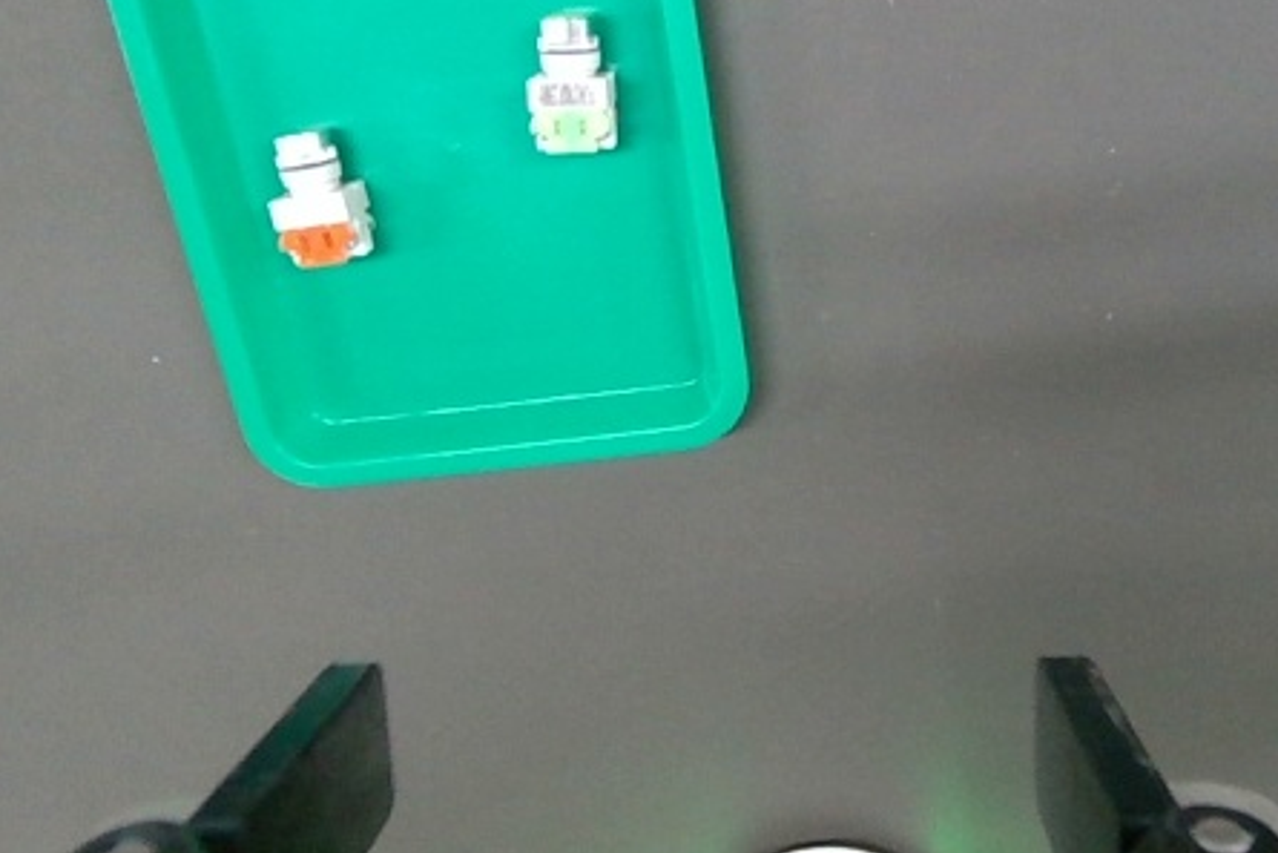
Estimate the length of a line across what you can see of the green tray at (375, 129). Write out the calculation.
Physical span ≈ 26.1 cm
Endpoints: (158, 162), (703, 81)
Apparent span = √((703 − 158)² + (162 − 81)²) = 551 px
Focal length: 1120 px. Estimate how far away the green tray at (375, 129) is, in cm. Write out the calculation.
Depth = focal length × physical span ÷ apparent span = 1120 × 26.1 ÷ 551 = 53.1 cm
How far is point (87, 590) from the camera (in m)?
0.635
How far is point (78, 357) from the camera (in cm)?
58.7
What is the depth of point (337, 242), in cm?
53.5
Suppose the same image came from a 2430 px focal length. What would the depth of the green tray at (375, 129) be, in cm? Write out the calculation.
Depth = focal length × physical span ÷ apparent span = 2430 × 26.1 ÷ 551 = 115.1 cm
